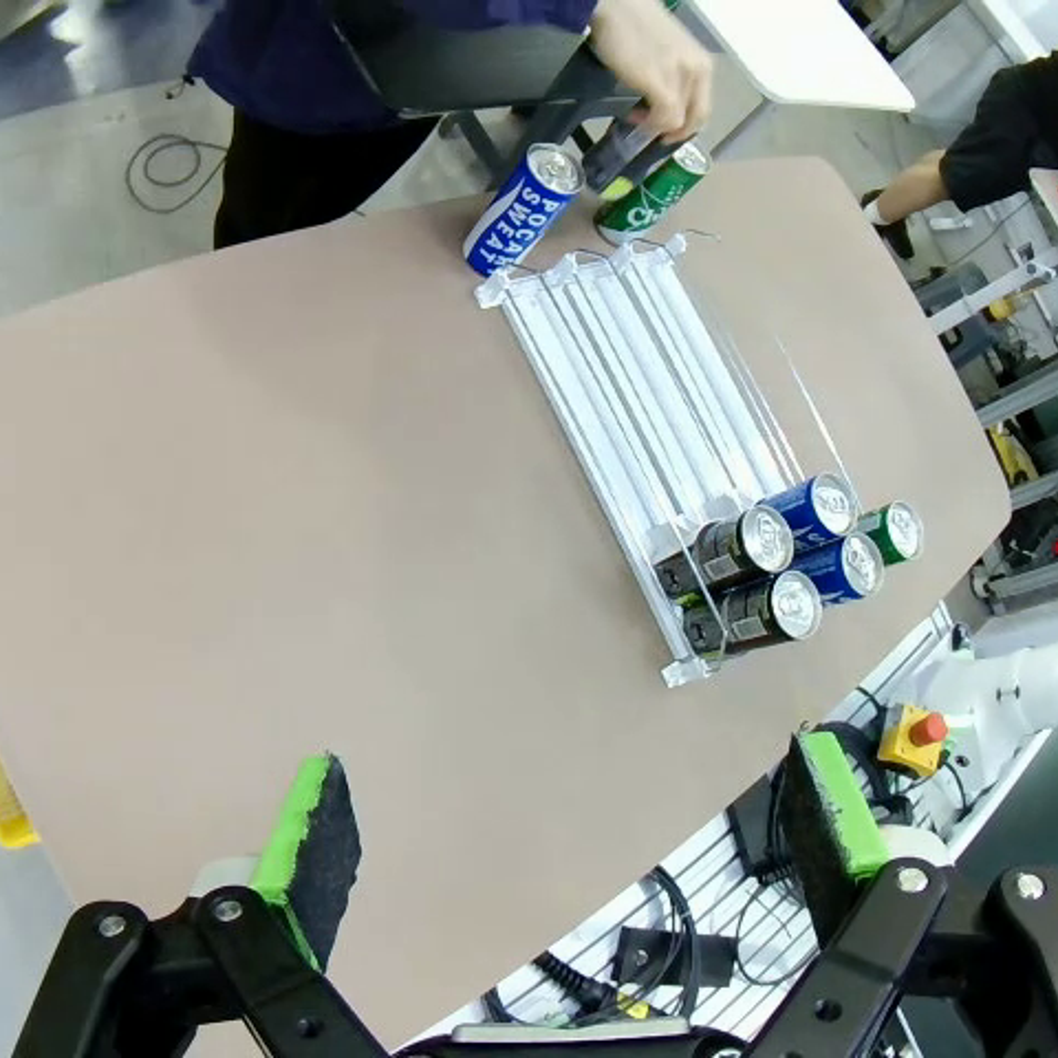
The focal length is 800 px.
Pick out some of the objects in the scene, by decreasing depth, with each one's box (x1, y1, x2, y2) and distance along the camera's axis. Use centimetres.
white table: [694, 0, 915, 154], 112.1 cm
red emergency stop button: [910, 712, 948, 747], 86.3 cm
green soda can: [595, 141, 710, 245], 73.4 cm
green soda can: [857, 503, 924, 566], 62.5 cm
blue soda can: [791, 533, 884, 606], 58.8 cm
blue soda can: [760, 474, 860, 551], 58.8 cm
blue soda can: [463, 143, 584, 276], 58.6 cm
black soda can: [655, 507, 794, 600], 57.1 cm
black soda can: [683, 571, 822, 657], 56.9 cm

